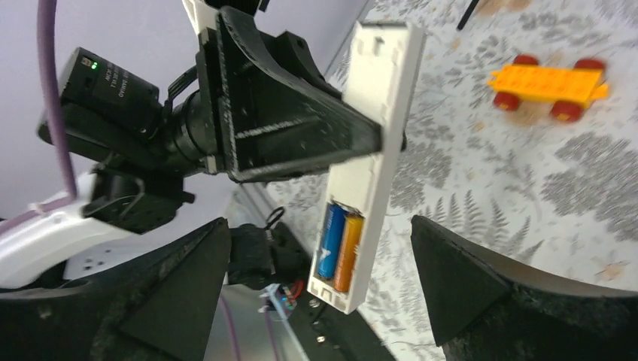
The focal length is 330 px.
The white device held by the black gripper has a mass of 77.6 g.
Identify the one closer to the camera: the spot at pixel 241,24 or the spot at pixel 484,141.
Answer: spot at pixel 241,24
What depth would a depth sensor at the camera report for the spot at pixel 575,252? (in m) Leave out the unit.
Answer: 0.314
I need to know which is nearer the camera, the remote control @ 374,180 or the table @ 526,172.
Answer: remote control
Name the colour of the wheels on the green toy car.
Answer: The car is yellow-orange; its wheels are red.
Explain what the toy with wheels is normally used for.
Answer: It is normally used for play, by rolling it along a surface.
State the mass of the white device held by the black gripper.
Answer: 77.6 g
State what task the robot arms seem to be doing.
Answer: Handling batteries in a white device.
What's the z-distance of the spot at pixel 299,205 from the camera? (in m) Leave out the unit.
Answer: 0.623
